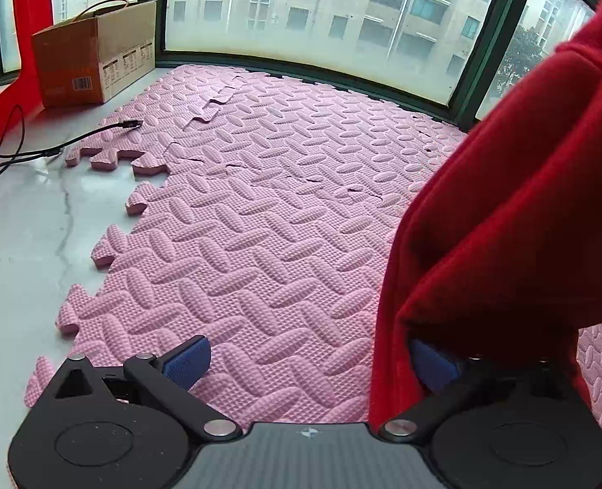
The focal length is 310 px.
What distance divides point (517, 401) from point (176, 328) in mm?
165

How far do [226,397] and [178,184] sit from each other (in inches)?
6.95

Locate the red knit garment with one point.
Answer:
(517,204)

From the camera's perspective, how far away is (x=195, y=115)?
12.82 inches

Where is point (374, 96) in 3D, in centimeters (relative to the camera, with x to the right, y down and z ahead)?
(12.4, -25.5, 47.9)

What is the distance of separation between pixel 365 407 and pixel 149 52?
0.595 metres

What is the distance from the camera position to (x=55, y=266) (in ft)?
0.584

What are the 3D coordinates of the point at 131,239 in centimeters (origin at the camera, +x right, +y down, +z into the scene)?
(-12.1, -0.5, 19.9)

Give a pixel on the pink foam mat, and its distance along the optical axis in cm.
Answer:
[267,229], 22.6 cm

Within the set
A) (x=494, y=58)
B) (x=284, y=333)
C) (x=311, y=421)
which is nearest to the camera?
(x=311, y=421)

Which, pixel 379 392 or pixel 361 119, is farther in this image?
pixel 361 119

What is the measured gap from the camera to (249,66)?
0.483 meters

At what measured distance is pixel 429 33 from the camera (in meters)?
0.413

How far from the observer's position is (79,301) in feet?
0.522

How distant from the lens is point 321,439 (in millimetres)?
52

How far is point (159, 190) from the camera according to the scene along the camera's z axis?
237 mm

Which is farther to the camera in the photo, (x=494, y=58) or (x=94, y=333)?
(x=494, y=58)

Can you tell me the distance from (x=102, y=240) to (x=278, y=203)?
141mm

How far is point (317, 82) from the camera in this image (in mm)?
478
